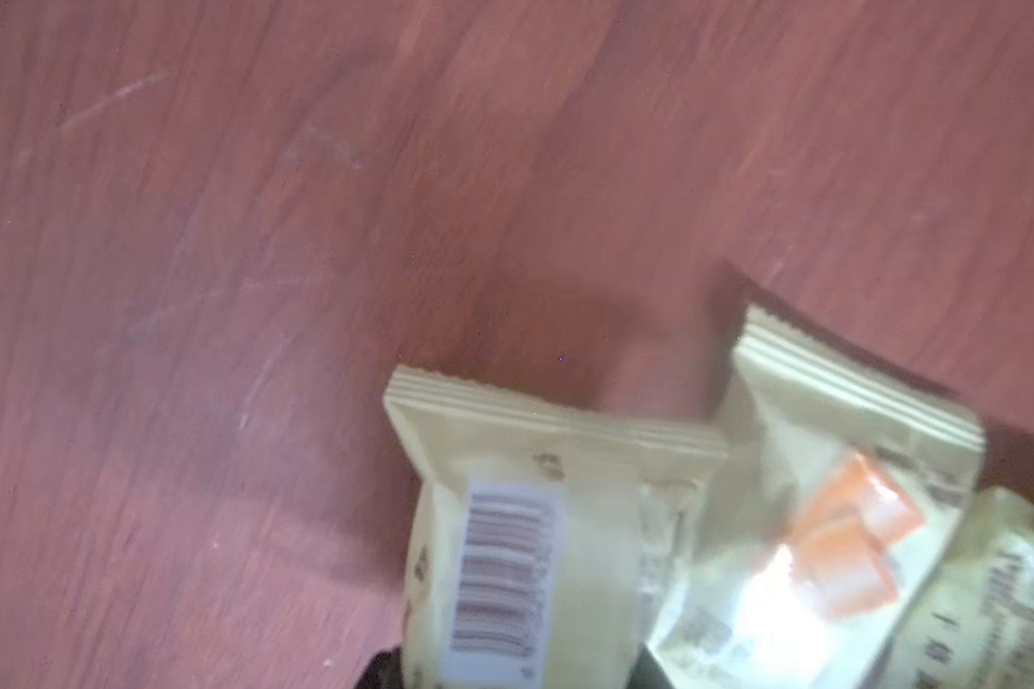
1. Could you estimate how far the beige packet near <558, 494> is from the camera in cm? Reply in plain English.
7 centimetres or so.
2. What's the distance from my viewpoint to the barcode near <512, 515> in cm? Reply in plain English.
Roughly 7 centimetres from the viewpoint.
